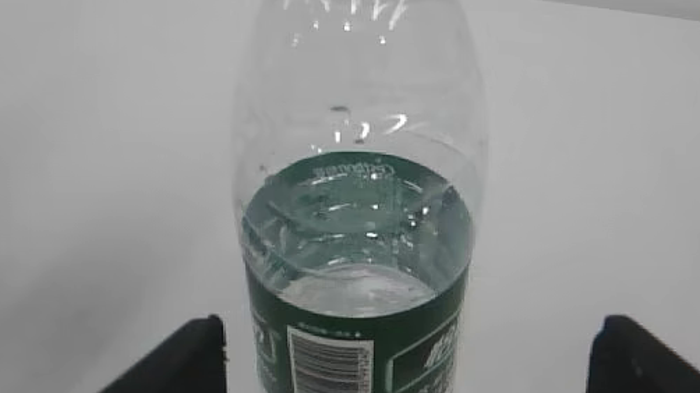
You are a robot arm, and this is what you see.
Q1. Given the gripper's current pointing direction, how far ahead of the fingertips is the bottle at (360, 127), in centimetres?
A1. 21.7 cm

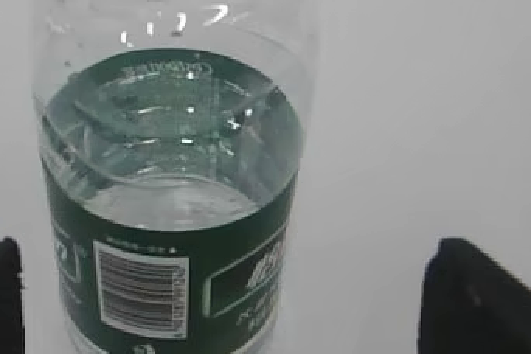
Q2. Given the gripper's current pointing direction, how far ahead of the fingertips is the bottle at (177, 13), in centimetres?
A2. 22.5 cm

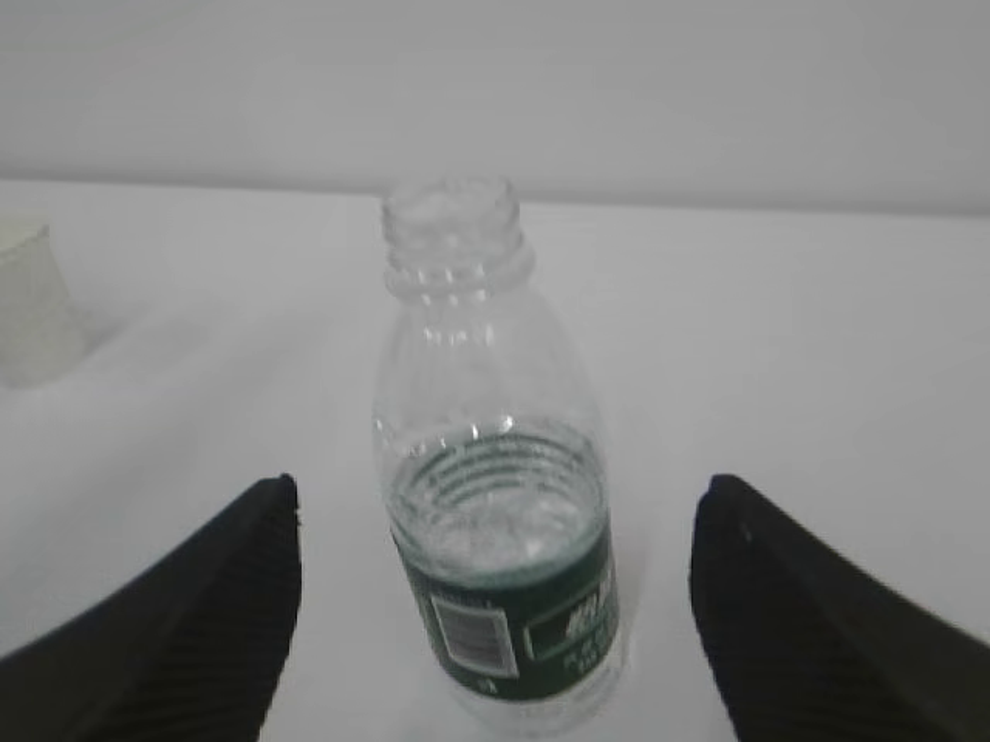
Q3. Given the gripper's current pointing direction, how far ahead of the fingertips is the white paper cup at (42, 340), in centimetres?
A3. 29.1 cm

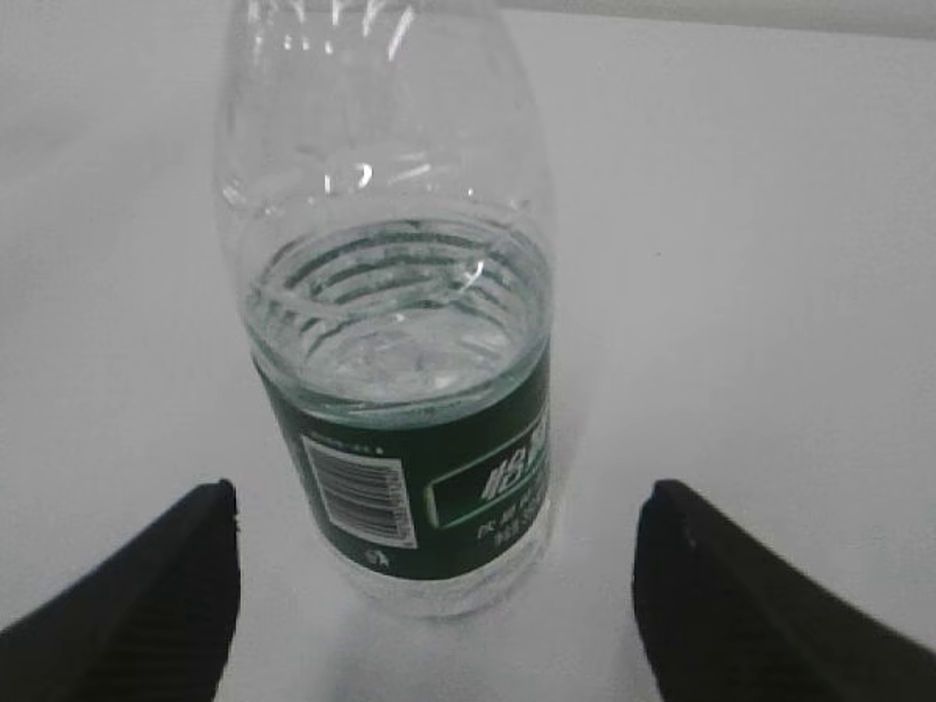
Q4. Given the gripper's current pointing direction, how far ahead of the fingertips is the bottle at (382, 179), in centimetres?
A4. 23.3 cm

